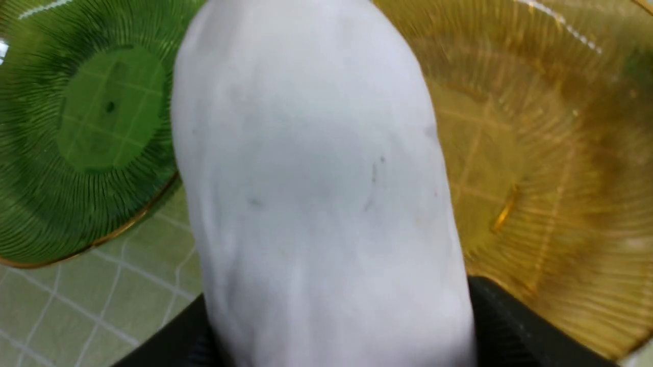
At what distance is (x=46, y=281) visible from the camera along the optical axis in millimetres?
324

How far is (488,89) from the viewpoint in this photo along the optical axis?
0.264 m

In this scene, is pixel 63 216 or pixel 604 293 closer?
pixel 604 293

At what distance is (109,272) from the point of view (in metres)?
0.309

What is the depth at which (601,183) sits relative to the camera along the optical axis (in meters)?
0.229

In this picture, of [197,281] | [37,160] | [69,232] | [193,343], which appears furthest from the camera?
[37,160]

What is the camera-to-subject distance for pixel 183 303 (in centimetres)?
28.5

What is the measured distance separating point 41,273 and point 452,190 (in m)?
0.287

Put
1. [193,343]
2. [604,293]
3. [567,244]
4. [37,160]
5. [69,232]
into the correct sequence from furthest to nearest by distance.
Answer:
[37,160] → [69,232] → [567,244] → [604,293] → [193,343]

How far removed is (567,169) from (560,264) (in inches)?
1.98

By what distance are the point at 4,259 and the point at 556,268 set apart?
328mm

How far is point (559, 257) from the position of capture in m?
0.226

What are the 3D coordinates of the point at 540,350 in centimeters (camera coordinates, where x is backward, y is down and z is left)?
(-8.0, 2.7, -3.5)

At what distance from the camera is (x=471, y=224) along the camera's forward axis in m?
0.247

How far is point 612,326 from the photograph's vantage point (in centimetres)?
19.2

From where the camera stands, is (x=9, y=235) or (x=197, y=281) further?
(x=9, y=235)

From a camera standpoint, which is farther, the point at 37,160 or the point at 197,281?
the point at 37,160

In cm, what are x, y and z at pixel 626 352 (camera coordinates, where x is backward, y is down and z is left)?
(-18.3, 6.4, -11.4)

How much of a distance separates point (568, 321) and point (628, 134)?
0.096 m

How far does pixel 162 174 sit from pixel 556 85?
0.248m

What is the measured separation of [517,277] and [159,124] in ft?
0.844

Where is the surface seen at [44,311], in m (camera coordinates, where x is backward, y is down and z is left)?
(-0.317, 0.082, 0.200)

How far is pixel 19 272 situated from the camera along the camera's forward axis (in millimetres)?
335
